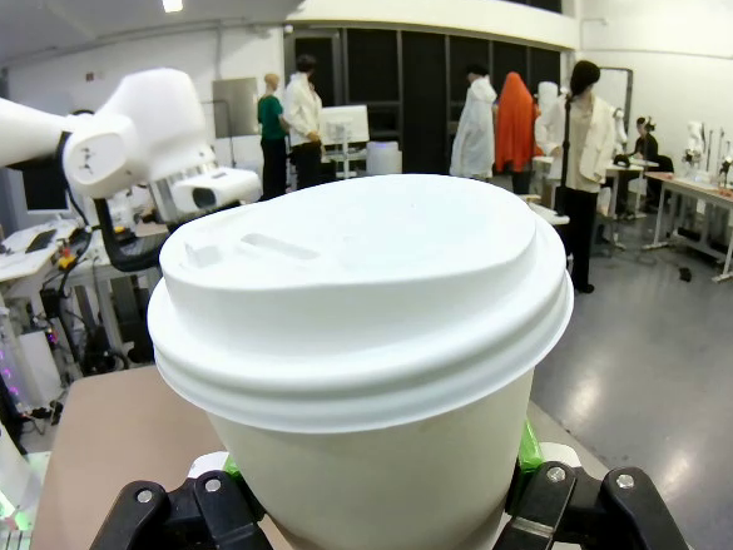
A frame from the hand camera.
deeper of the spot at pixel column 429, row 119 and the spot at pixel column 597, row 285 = the spot at pixel column 429, row 119
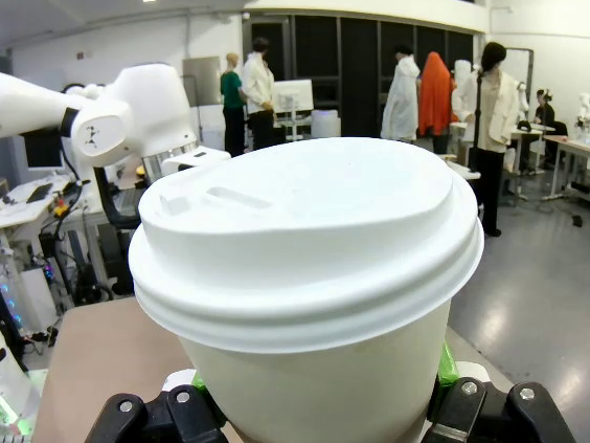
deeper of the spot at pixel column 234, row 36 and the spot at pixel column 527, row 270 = the spot at pixel column 234, row 36
